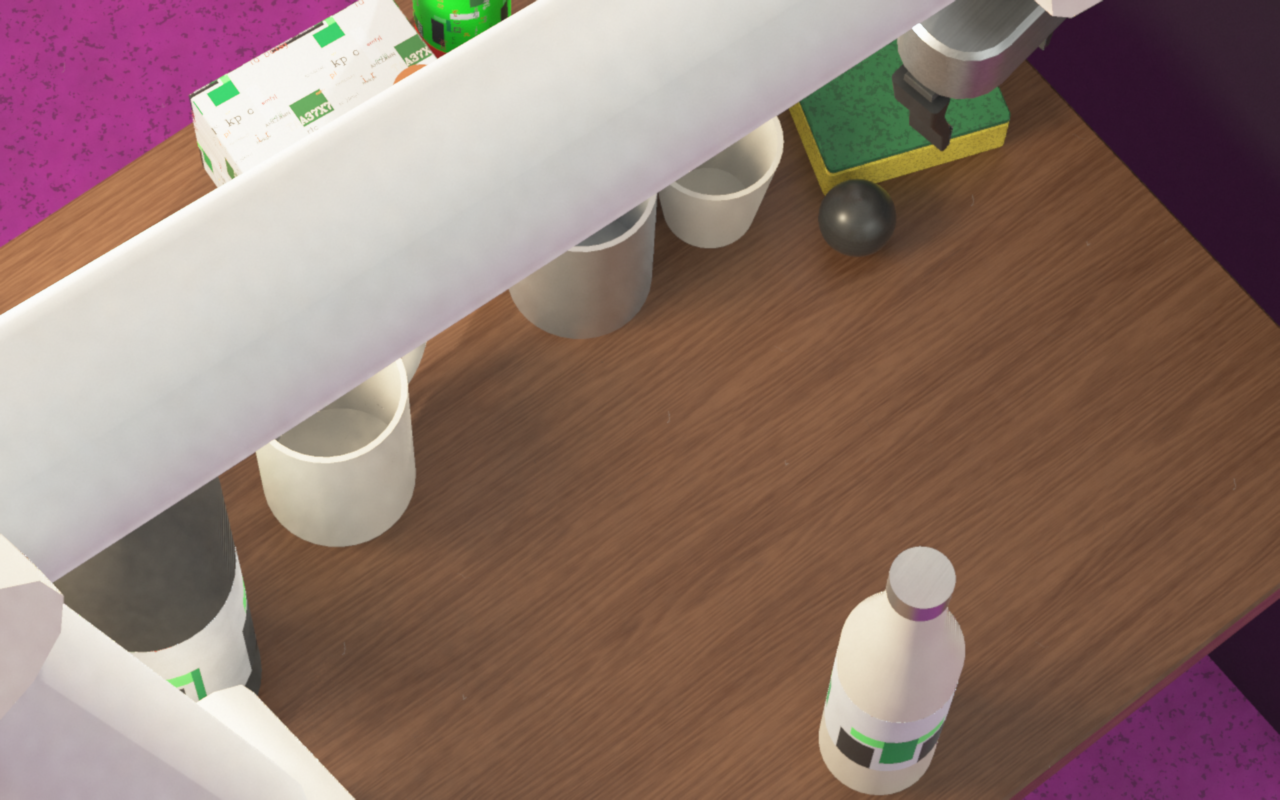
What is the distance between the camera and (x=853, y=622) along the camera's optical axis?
1.59 m

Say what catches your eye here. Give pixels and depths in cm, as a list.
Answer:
- bottle (894, 678): 157.1 cm

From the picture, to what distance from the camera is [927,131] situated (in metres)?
1.53

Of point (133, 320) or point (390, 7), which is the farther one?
point (390, 7)

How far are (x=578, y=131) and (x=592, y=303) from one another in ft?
2.07

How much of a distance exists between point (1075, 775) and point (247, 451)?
1.43 metres

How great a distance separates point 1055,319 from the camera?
1825 mm

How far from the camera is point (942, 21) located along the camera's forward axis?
4.683 ft

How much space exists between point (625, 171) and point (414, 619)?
62.3cm

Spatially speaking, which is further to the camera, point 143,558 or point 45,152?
point 45,152

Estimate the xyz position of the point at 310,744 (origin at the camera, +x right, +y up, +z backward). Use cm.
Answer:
(-16.9, -17.7, -171.4)

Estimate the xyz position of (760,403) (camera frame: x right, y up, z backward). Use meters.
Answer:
(0.065, -0.002, -1.799)

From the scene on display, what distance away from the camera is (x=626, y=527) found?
1768 mm

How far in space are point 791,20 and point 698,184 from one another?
0.65m

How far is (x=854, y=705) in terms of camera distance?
161.1 centimetres

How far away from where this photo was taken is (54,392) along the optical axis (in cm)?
103.3

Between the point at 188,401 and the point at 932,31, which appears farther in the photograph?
the point at 932,31

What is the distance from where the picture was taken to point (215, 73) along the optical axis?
2651 millimetres
